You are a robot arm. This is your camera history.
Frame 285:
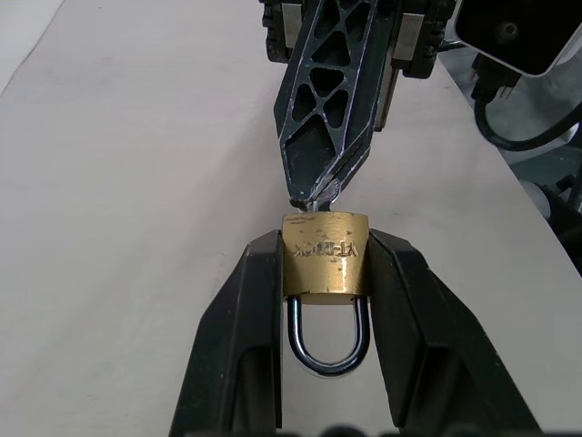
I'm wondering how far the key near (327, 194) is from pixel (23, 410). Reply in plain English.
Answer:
I'd say 16.3cm.
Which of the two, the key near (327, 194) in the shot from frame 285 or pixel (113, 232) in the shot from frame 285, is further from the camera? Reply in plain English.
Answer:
It's pixel (113, 232) in the shot from frame 285.
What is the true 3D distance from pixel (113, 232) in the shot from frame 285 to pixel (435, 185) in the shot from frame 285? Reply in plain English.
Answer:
About 20.3cm, straight-line.
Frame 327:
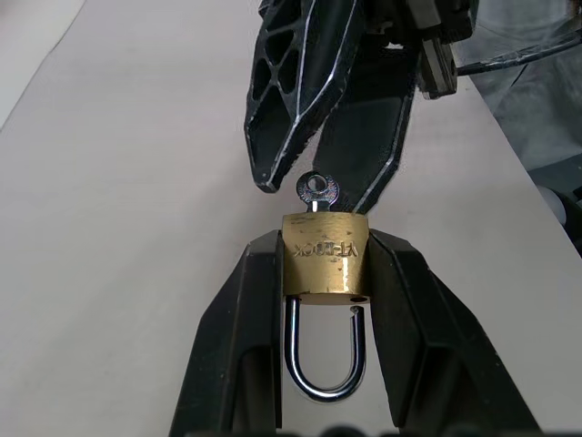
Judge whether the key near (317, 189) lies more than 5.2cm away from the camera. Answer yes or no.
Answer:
Yes.
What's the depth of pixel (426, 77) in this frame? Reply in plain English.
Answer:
Its depth is about 12.3cm.
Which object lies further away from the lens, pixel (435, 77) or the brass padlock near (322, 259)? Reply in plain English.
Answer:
Pixel (435, 77) is further.
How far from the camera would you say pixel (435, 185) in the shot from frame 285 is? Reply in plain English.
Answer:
Close to 23.6cm.
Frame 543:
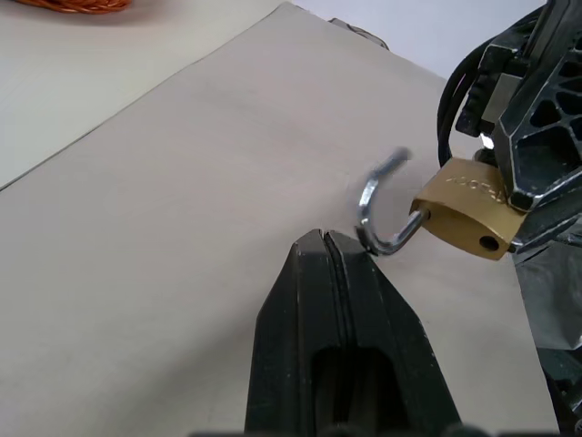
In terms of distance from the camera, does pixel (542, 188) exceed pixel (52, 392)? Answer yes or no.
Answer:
No.
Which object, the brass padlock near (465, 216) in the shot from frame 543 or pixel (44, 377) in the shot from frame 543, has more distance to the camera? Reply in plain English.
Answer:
It's pixel (44, 377) in the shot from frame 543.
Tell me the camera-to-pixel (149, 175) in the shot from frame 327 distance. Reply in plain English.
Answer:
Looks like 23.5cm.
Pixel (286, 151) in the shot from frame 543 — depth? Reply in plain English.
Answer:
33.7cm from the camera.
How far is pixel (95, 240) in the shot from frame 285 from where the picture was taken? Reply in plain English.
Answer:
The depth is 20.6cm.
